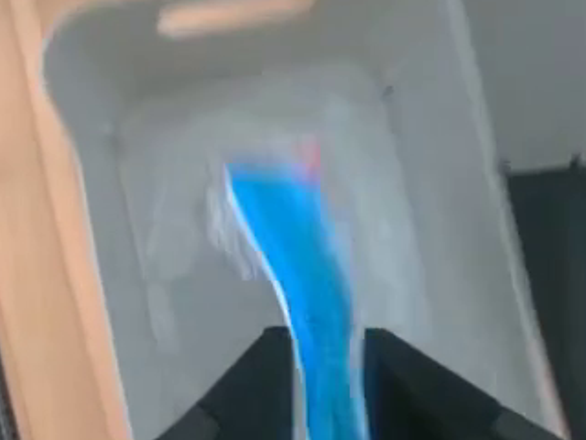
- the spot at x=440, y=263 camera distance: 10.2in.
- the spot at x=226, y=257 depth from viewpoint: 10.5in.
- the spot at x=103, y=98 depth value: 9.3in.
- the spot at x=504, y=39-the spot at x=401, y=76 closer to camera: The spot at x=401, y=76.
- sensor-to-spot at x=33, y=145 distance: 10.5in.
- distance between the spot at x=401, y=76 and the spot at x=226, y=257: 4.2in.
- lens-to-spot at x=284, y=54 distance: 9.9in.
